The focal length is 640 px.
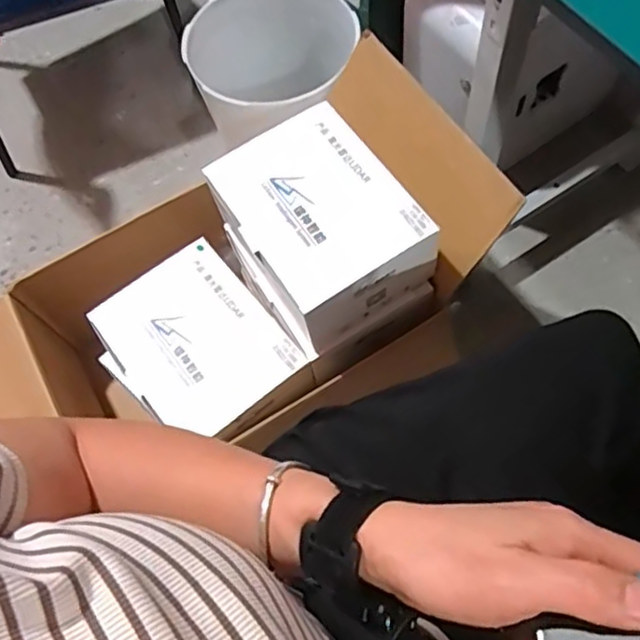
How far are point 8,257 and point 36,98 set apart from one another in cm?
40.5

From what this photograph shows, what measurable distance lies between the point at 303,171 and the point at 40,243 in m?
0.724

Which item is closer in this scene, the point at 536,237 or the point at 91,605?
the point at 91,605

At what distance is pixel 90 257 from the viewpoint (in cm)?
101.4

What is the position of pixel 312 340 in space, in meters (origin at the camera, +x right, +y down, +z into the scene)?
(-0.010, 0.027, 0.849)

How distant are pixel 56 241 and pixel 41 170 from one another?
201mm

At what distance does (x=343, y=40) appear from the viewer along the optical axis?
1168mm

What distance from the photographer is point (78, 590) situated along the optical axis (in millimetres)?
221

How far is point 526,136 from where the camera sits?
3.952 ft

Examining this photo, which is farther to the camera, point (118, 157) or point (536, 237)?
point (118, 157)

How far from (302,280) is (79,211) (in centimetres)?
74.6

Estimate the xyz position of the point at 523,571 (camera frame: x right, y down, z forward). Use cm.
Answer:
(8.1, 9.9, 25.7)

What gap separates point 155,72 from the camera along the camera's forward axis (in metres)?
1.409

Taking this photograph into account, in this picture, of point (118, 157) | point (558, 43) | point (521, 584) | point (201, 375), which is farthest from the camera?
point (118, 157)

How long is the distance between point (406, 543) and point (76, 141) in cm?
133.3

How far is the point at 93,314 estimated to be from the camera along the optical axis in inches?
36.97

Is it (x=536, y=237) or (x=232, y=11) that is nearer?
(x=232, y=11)

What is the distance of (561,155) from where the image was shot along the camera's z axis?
1241 millimetres

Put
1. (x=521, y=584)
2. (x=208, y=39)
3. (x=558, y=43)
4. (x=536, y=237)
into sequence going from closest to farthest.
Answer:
1. (x=521, y=584)
2. (x=558, y=43)
3. (x=208, y=39)
4. (x=536, y=237)

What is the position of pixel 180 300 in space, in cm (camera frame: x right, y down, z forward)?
(-20.3, -2.8, 93.7)

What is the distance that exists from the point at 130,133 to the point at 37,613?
1.336 m

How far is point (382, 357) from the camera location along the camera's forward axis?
0.897m

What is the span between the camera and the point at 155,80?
1.407 m
